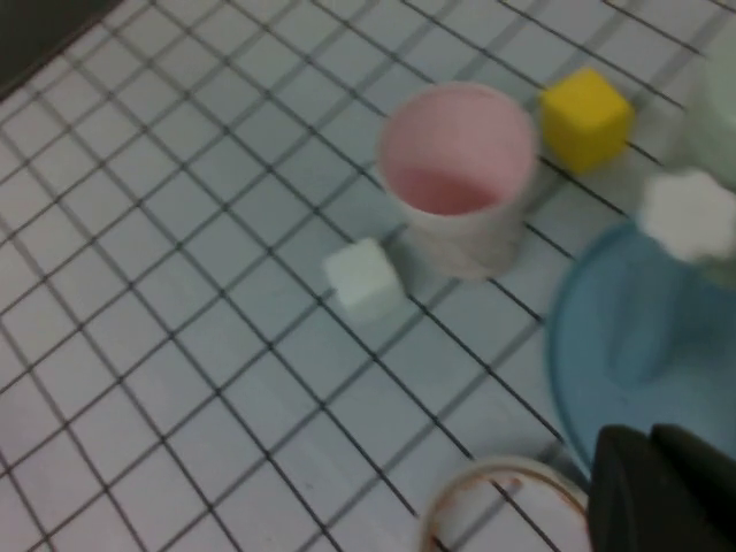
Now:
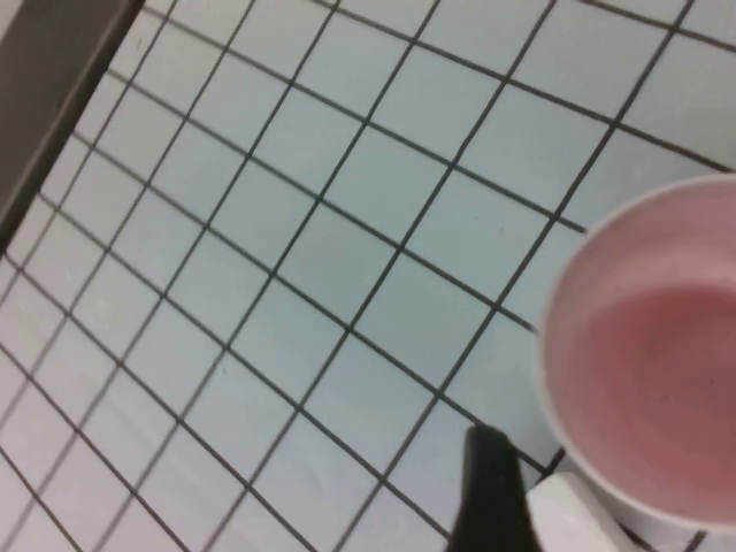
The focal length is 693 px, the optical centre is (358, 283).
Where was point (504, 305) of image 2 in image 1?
[360, 168]
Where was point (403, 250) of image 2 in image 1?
[312, 132]
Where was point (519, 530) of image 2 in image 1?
on the gripper
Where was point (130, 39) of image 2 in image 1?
out of view
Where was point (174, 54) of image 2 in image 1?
out of view
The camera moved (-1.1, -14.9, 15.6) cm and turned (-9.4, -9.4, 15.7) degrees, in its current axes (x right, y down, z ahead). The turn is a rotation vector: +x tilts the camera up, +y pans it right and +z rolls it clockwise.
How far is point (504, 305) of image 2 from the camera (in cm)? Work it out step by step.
Match in image 1: (360, 168)
Lens distortion: small
Corrected for the turn = (360, 168) rotated by (9.4, 9.4, -15.7) degrees = (427, 34)
Disparity in y = 34 - 305 = -271 px
Pixels from centre = 34 - 283 = -249 px
Depth = (focal length × move down - pixels from centre × move ahead) / disparity = (693 × (-14.9) - (-249) × 15.6) / (-271) = (-10325.7 - (-3884.4)) / (-271) = -6441.3 / (-271) = 23.8 cm
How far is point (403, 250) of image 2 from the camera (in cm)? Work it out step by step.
Match in image 1: (312, 132)
Lens distortion: small
Corrected for the turn = (312, 132) rotated by (9.4, 9.4, -15.7) degrees = (368, 13)
Disparity in y = 13 - 250 = -237 px
Pixels from centre = 13 - 283 = -270 px
Depth = (focal length × move down - pixels from centre × move ahead) / disparity = (693 × (-14.9) - (-270) × 15.6) / (-237) = (-10325.7 - (-4212)) / (-237) = -6113.7 / (-237) = 25.8 cm
